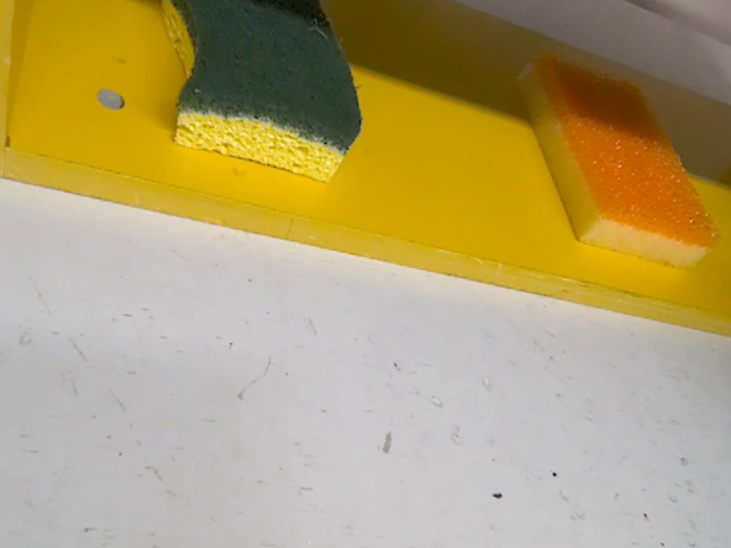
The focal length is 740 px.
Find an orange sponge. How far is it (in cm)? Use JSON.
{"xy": [621, 158], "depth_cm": 35.5}
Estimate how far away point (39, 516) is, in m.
0.190
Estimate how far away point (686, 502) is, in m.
0.288
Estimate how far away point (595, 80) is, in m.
0.391
